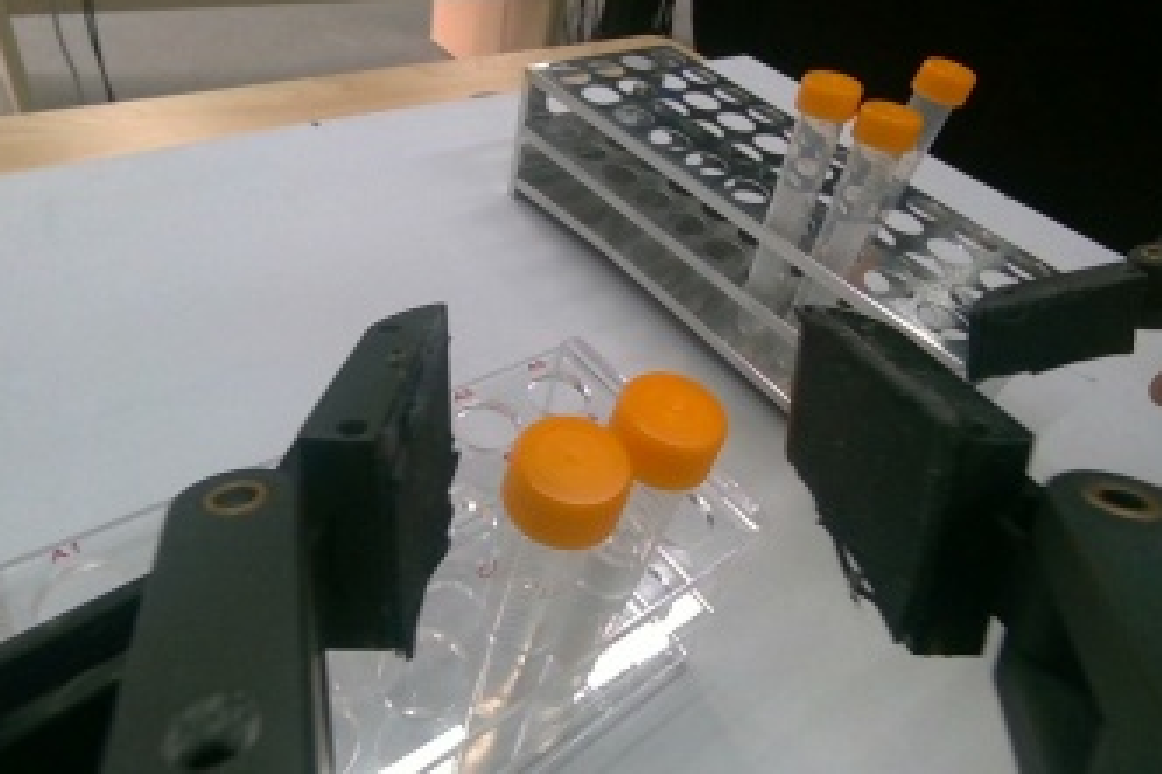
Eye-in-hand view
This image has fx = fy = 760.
* **the orange cap @ (x=568, y=474) width (real):** 2 cm
